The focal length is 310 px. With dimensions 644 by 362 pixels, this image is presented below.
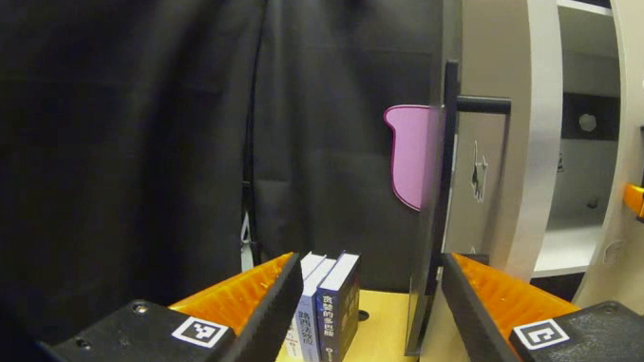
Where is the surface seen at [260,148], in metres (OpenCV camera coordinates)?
(-0.138, -0.077, 0.666)

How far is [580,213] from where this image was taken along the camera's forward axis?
1.735 ft

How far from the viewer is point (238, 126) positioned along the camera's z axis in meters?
0.614

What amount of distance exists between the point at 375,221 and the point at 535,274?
42.0 centimetres

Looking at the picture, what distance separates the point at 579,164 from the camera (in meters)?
0.503

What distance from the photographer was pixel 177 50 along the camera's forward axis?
453 millimetres

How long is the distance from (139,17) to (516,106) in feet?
1.746

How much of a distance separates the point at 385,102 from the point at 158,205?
0.538 metres

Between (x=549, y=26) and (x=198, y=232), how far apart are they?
2.221 feet

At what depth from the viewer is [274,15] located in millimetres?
594

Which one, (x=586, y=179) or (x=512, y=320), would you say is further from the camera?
(x=586, y=179)

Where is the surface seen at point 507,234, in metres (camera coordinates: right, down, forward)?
(0.082, 0.032, 0.118)

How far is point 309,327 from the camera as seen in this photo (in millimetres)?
486

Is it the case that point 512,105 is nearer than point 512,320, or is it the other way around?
point 512,320

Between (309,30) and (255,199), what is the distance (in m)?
0.463

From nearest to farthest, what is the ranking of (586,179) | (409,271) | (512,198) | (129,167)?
(512,198)
(129,167)
(586,179)
(409,271)

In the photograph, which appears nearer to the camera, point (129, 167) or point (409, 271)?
point (129, 167)

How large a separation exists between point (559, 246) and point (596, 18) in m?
0.458

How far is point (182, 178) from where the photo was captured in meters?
0.560

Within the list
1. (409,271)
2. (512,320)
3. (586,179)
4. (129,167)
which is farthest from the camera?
(409,271)

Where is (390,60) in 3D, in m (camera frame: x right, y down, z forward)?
(0.149, -0.302, 0.609)

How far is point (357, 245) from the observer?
75.5 cm

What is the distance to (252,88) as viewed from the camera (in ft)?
2.071
